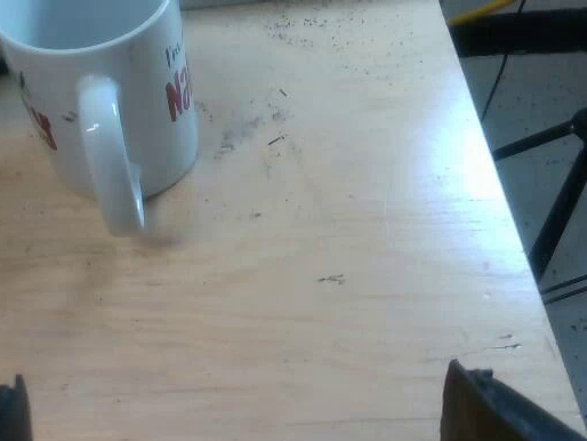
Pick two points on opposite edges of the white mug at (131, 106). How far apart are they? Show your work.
Actual span ~ 7.6 cm
Opposite edges: (33, 121), (191, 97)
Apparent span = sqrt((191 - 33)**2 + (121 - 97)**2) = 160 px
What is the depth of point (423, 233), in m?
0.336
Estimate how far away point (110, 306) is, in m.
0.327
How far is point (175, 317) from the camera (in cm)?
32.1
